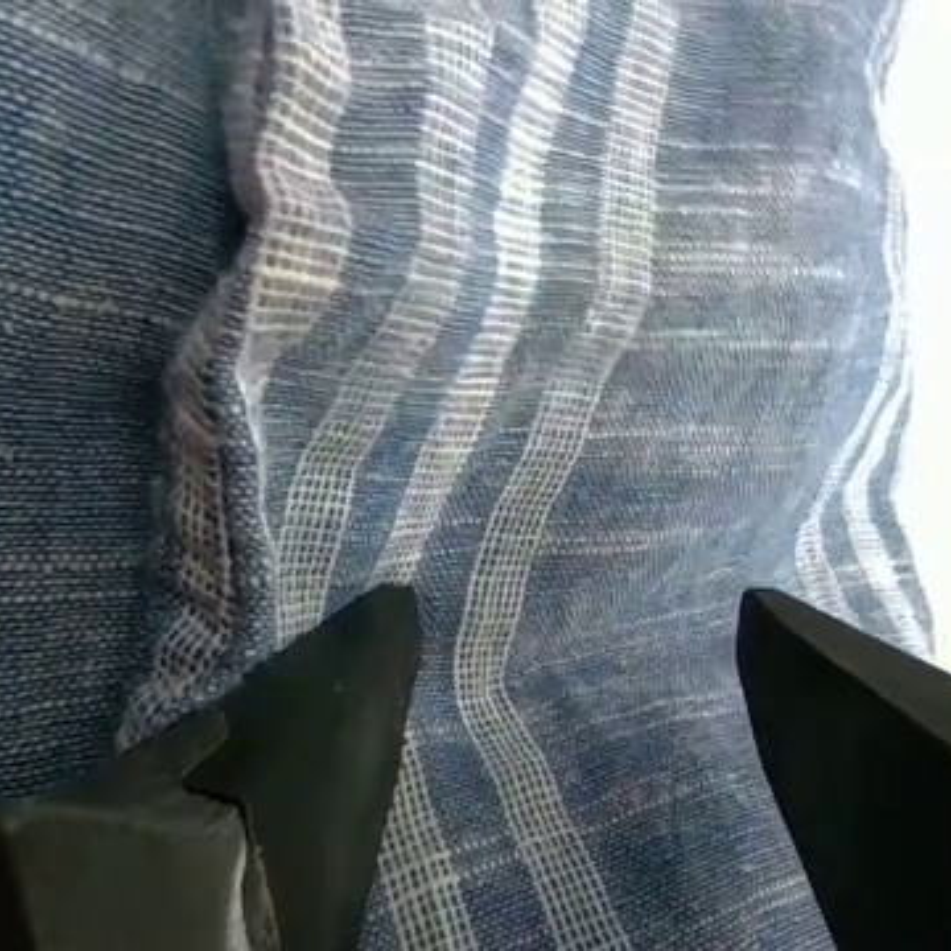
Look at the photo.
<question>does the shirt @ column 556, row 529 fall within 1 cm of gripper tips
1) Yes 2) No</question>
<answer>2)</answer>
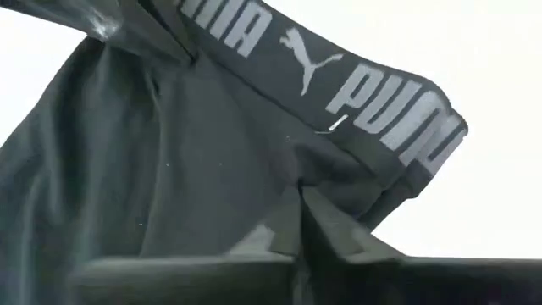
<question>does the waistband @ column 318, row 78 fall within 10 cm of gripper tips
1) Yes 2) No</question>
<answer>1)</answer>
